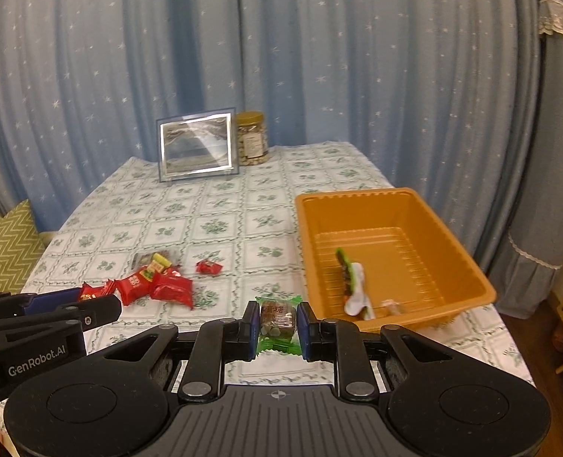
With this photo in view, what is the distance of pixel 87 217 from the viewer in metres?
0.582

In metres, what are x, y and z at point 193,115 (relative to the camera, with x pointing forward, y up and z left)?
(0.646, 0.290, 0.221)

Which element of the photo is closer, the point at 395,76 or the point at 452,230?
the point at 395,76

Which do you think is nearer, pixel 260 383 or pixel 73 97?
pixel 260 383

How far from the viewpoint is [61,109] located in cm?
71.2

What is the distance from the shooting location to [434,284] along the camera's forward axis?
0.348m

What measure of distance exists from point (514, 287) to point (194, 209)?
1.402m

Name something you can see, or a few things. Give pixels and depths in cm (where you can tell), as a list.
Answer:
- green zigzag cushion (6, 249)
- green-wrapped bar (344, 269): 35.4 cm
- white wrapper (359, 295): 31.6 cm
- green-wrapped snack (277, 320): 12.5 cm

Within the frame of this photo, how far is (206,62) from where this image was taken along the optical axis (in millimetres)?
707

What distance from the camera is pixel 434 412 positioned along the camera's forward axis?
0.140 ft

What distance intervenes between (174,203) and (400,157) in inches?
33.23

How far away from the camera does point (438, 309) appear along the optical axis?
0.802ft

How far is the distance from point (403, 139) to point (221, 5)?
0.787 metres

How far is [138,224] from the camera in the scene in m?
0.532

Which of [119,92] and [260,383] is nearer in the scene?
[260,383]

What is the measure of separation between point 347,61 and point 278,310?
85.3cm

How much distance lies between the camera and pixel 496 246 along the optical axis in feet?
3.656

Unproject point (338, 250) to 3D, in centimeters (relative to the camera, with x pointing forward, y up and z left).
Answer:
(37.2, -3.0, -7.8)
